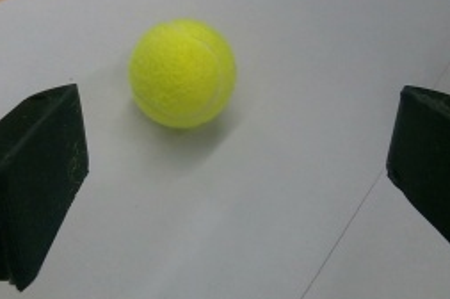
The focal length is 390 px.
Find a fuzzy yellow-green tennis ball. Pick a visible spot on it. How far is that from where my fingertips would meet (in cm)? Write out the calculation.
Where the fingertips would meet: pixel (230, 123), depth ≈ 10.8 cm
Fuzzy yellow-green tennis ball: pixel (184, 72), depth ≈ 21.0 cm
Ahead = object depth − fingertip depth = 21.0 − 10.8 = 10.2 cm
Right of the fingertips ≈ -2.0 cm
Down from the fingertips ≈ -3.3 cm
Distance = √(ahead² + right² + down²) = √(10.2² + (-2.0)² + (-3.3)²) = 10.9 cm
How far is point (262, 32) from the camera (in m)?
0.33
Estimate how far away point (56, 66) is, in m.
0.27
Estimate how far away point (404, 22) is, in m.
0.38
